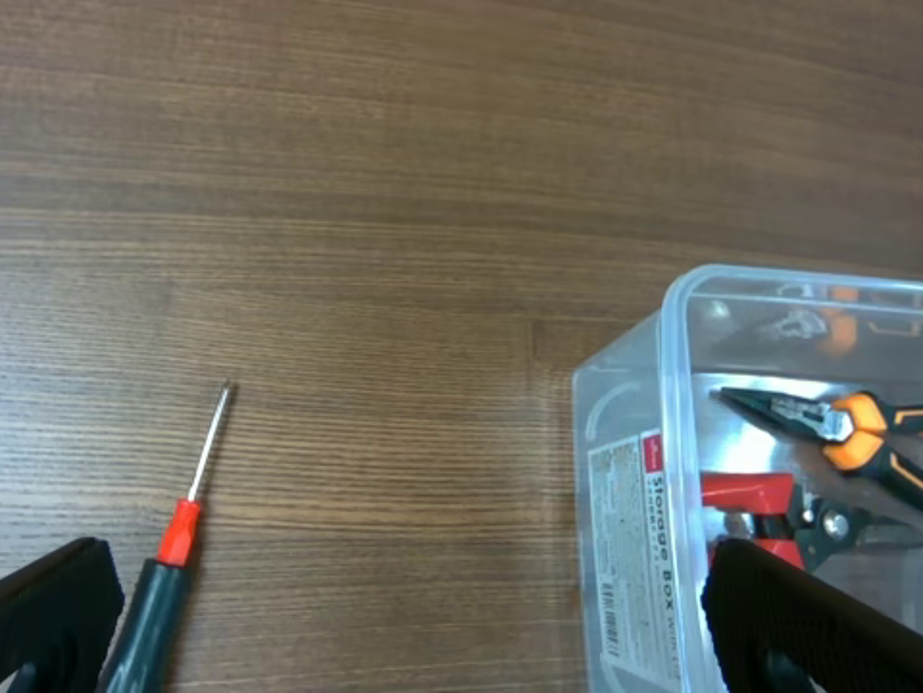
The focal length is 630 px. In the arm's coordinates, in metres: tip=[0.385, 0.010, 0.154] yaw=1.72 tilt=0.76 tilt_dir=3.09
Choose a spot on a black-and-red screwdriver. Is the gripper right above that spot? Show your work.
Black-and-red screwdriver: pixel (135, 665)
Going straight down, the gripper lands at: (335, 543)
Error right in the image ≈ -0.068 m
Error up in the image ≈ -0.041 m
Image right, in the arm's axes = (cos(yaw), sin(yaw)) = (cos(1.72), sin(1.72)) = (-0.149, 0.989)
Image up, in the arm's axes = (-sin(yaw), cos(yaw)) = (-0.989, -0.149)
Move = error right × image right + error up × image up = -0.068 × (-0.149, 0.989) + (-0.041) × (-0.989, -0.149) = (0.051, -0.061) m
Target = tip + move = (0.385, 0.010) + (0.051, -0.061) = (0.436, -0.051) m
Length of the move = √(0.051² + (-0.061)²) = 0.080 m
Lined up (within 0.02 m)? 0.080 ≥ 0.02, so no
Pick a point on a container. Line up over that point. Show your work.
Container: pixel (810, 335)
Going straight down, the gripper lands at: (335, 543)
Error right in the image ≈ 0.190 m
Error up in the image ≈ 0.085 m
Image right, in the arm's axes = (cos(yaw), sin(yaw)) = (cos(1.72), sin(1.72)) = (-0.149, 0.989)
Image up, in the arm's axes = (-sin(yaw), cos(yaw)) = (-0.989, -0.149)
Move = error right × image right + error up × image up = 0.190 × (-0.149, 0.989) + 0.085 × (-0.989, -0.149) = (-0.112, 0.175) m
Target = tip + move = (0.385, 0.010) + (-0.112, 0.175) = (0.273, 0.185) m
Length of the move = √((-0.112)² + 0.175²) = 0.208 m
Lined up already (within 0.02 m)? 0.208 ≥ 0.02, so no
